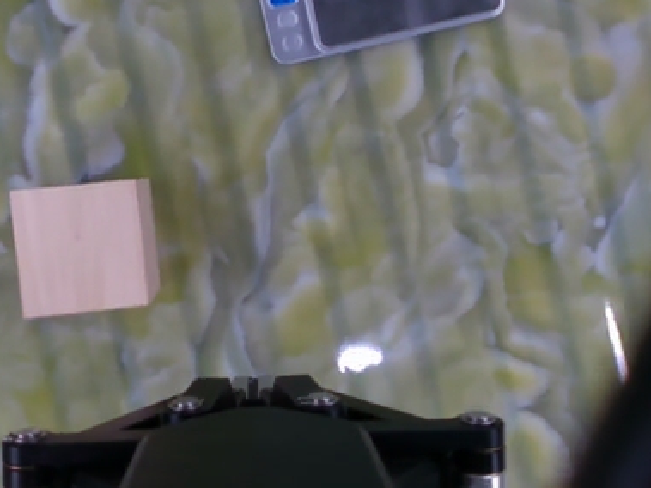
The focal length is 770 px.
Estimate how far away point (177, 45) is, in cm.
42.6
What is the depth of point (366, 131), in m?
0.429
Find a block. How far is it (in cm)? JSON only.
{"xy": [83, 224], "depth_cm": 36.7}
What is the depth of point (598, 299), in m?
0.432
